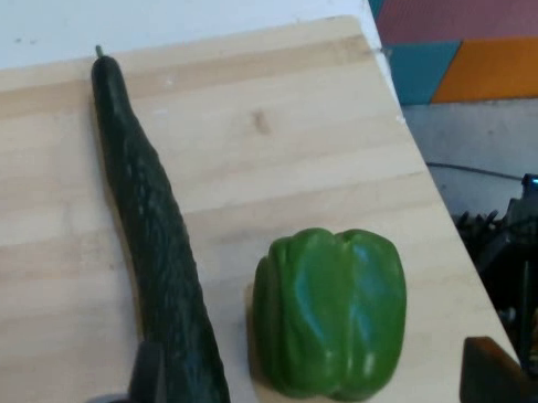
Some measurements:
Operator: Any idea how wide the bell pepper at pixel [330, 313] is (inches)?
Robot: 3.0 in
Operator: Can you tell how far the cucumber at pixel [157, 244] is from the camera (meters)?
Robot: 0.364 m
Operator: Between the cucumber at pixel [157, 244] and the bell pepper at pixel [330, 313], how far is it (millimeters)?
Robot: 101 mm
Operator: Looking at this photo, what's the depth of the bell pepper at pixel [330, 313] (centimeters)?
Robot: 32.2 cm
